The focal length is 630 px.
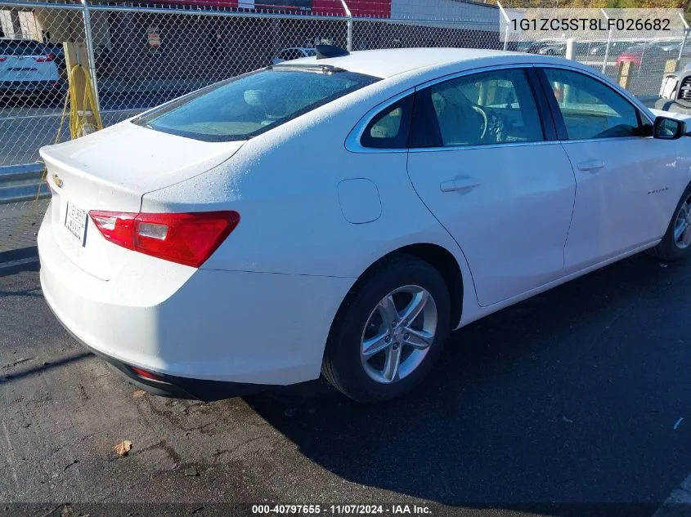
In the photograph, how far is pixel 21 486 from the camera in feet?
8.66

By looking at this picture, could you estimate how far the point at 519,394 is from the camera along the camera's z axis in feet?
11.0

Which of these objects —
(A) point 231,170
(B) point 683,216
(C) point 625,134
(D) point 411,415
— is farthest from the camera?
(B) point 683,216

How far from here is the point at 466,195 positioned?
317 centimetres

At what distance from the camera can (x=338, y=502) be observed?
2590 mm

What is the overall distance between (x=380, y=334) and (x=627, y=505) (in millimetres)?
1282

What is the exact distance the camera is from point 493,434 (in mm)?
3031

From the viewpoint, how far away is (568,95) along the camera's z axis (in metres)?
4.03

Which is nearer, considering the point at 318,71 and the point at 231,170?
the point at 231,170

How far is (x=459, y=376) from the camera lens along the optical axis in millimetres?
3531

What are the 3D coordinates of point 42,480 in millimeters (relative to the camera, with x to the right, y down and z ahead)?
(-1297, 953, 2682)

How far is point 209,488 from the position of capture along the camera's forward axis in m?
2.65

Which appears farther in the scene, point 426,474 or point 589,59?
point 589,59

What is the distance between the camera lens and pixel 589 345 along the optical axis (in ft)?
12.8

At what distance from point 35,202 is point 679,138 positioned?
5.90 meters

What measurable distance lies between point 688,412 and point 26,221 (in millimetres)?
5907

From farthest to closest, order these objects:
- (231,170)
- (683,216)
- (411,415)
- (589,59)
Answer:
1. (589,59)
2. (683,216)
3. (411,415)
4. (231,170)

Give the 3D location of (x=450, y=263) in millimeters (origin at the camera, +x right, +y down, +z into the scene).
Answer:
(548, 26, 3252)

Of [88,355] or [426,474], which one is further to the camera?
[88,355]

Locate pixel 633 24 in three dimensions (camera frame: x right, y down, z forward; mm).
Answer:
(13214, -10736, 28719)

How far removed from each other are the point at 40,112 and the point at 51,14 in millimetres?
11040

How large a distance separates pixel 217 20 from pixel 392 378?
887 inches

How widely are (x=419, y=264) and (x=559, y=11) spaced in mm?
36546
